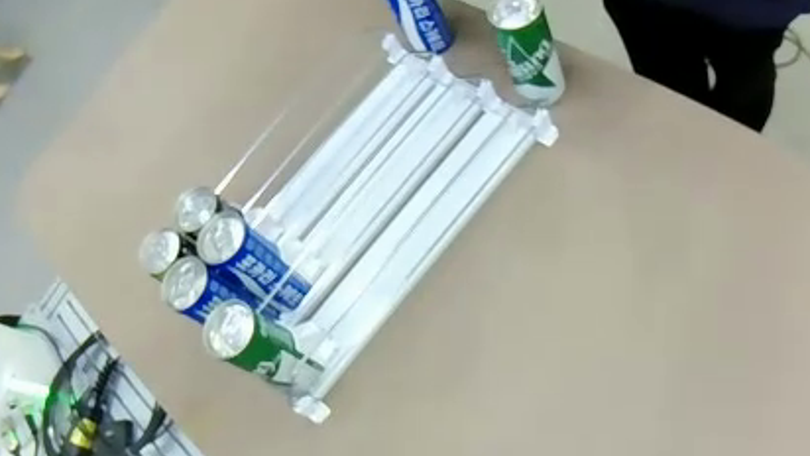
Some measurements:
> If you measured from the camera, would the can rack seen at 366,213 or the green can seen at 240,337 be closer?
green can
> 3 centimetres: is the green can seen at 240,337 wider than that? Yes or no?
yes
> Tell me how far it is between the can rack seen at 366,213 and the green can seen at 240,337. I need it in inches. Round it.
9
